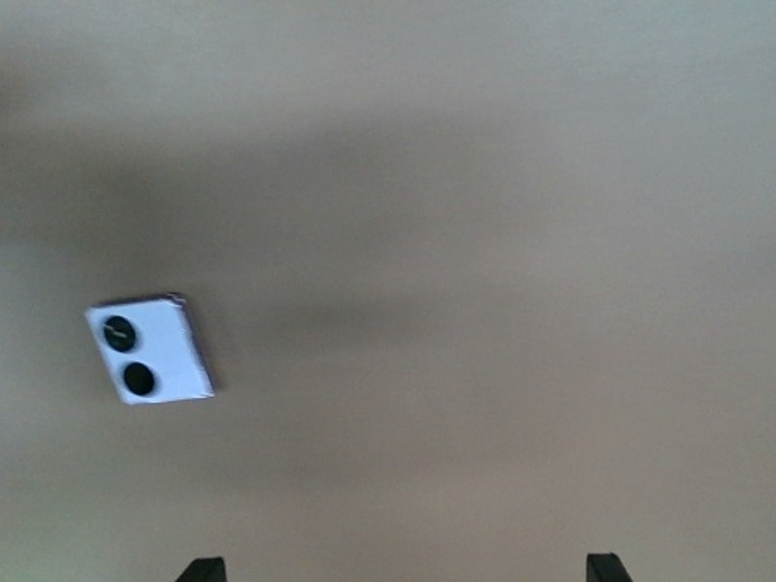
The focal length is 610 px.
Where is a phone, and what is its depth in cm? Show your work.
Position in the image: (150, 351)
Edge pixels: (132, 299), (167, 402)
Apparent size = √((167 − 132)² + (402 − 299)²) = 109 px
True size ≈ 8.7 cm
Depth = focal length × true size ÷ apparent size = 610 × 8.7 ÷ 109 = 48.7 cm
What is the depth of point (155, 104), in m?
0.403
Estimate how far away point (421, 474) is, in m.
0.516
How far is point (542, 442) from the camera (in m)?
0.491
